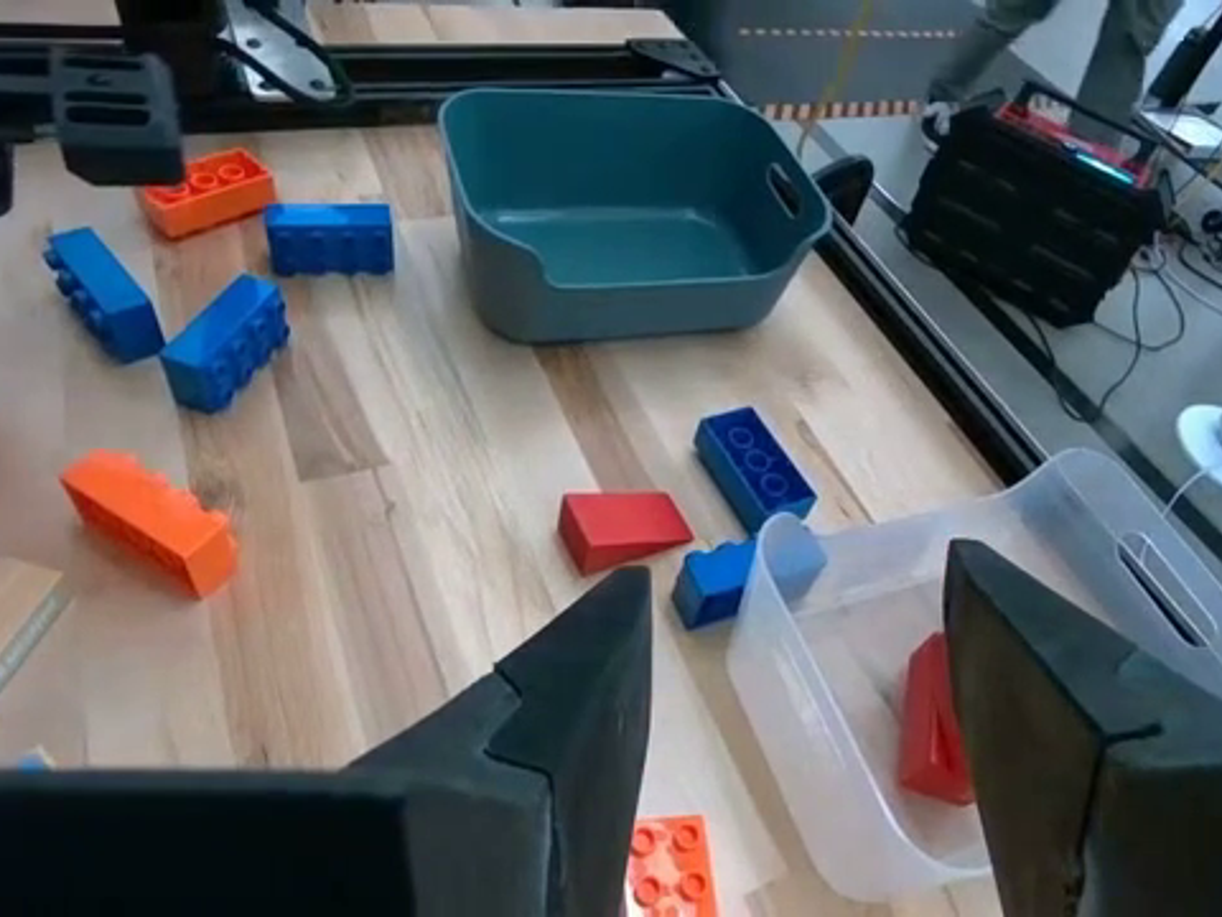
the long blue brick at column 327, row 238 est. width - 0.036 meters.
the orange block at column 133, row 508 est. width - 0.028 meters.
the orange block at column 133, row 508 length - 0.072 meters.
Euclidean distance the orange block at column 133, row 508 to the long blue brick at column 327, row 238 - 0.192 meters.
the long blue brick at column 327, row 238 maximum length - 0.062 meters.
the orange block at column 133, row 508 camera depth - 0.316 meters.
